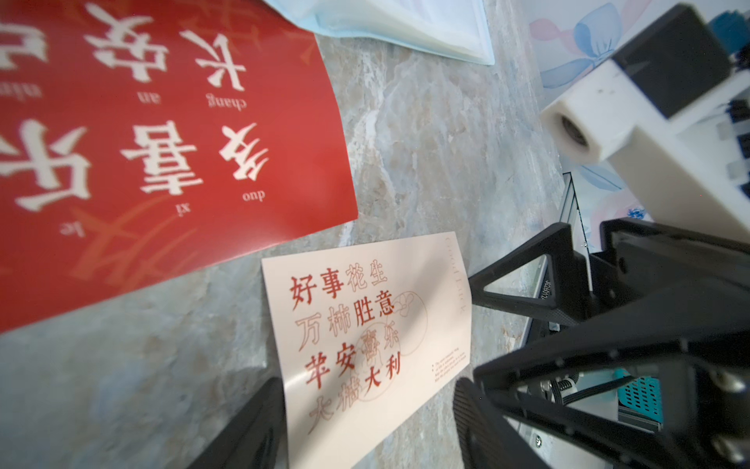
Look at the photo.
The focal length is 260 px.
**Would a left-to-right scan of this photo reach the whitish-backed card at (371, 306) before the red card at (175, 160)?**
No

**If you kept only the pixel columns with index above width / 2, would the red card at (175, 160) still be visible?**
No

